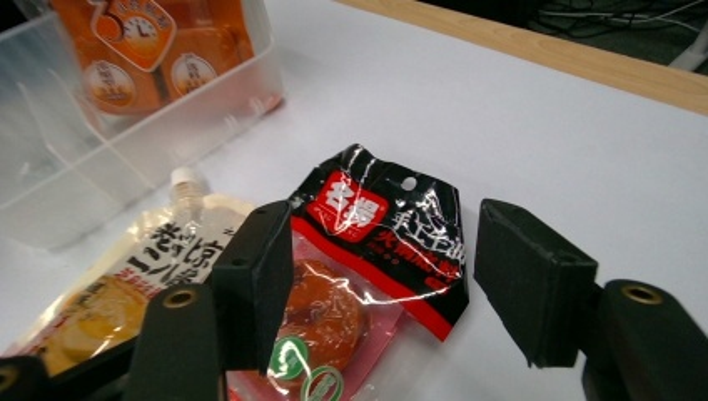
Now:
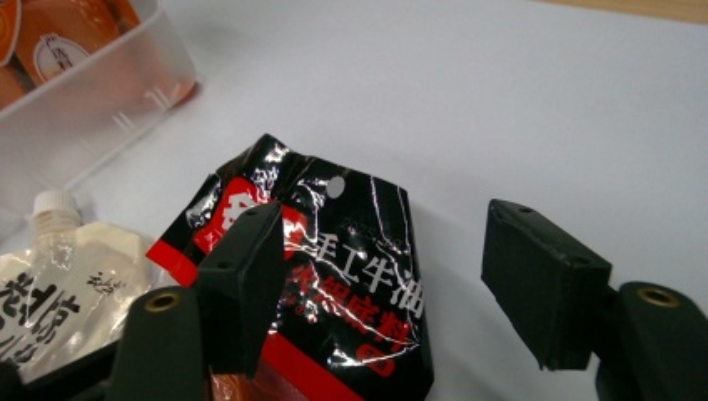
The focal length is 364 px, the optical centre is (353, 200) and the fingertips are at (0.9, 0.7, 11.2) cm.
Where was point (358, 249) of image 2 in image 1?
[424, 223]
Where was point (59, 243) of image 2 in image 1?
[193, 205]
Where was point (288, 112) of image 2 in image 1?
[358, 127]
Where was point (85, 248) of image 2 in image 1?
[214, 210]
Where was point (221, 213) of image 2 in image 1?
[325, 193]
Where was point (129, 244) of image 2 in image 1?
[248, 210]
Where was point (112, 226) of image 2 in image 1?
[232, 197]
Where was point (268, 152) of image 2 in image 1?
[357, 156]
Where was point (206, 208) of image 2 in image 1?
[313, 189]
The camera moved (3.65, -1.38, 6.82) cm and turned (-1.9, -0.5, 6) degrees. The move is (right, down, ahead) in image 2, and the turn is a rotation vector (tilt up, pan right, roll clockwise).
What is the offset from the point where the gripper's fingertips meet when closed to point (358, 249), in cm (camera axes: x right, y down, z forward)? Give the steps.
Match in image 1: (424, 223)
Lens distortion: small
With the camera's turn undone = (424, 223) rotated by (1.9, 0.5, -6) degrees = (429, 203)
Parallax in x = 429 - 358 = 71 px
Pixels from centre = 429 - 353 = 76 px
Depth = (focal length * move right - pixels from centre * move ahead) / parallax = (364 * 3.65 - 76 * 6.82) / 71 = (1328.6 - 518.32) / 71 = 810.28 / 71 = 11.4 cm
Right of the camera = (x - centre x) * depth / focal length = (358 - 353) * 11.4 / 364 = 0.2 cm
Down from the camera = (y - centre y) * depth / focal length = (249 - 200) * 11.4 / 364 = 1.5 cm
Offset = (right, down, depth) - fingertips = (0.2, 1.5, 11.4) - (0.9, 0.7, 11.2) = (-0.7, 0.8, 0.2) cm
Would closing now pinch that exact spot? yes
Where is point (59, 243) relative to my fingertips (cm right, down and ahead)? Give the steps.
Match in image 1: (193, 205)
Lens distortion: small
With the camera's turn undone = (193, 205) rotated by (1.9, 0.5, -6) degrees = (198, 209)
Parallax in x = 198 - 59 = 139 px
Pixels from centre = 198 - 353 = -155 px
Depth = (focal length * move right - pixels from centre * move ahead) / parallax = (364 * 3.65 - (-155) * 6.82) / 139 = (1328.6 - (-1057.1)) / 139 = 2385.7 / 139 = 17.2 cm
Right of the camera = (x - centre x) * depth / focal length = (59 - 353) * 17.2 / 364 = -13.9 cm
Down from the camera = (y - centre y) * depth / focal length = (243 - 200) * 17.2 / 364 = 2.0 cm
Offset = (right, down, depth) - fingertips = (-13.9, 2.0, 17.2) - (0.9, 0.7, 11.2) = (-14.8, 1.3, 6.0) cm
Would closing now pinch that exact spot? no
